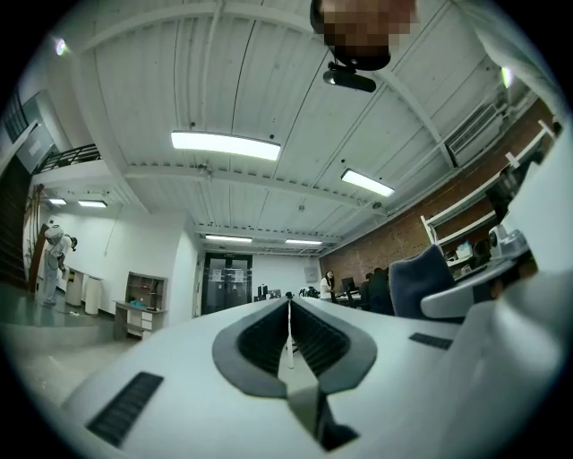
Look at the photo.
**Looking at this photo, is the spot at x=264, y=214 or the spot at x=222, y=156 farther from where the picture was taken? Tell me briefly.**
Looks like the spot at x=264, y=214.

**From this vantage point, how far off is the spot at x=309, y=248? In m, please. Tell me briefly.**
Close to 5.02 m.

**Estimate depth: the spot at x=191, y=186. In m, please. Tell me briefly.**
2.21 m, roughly.

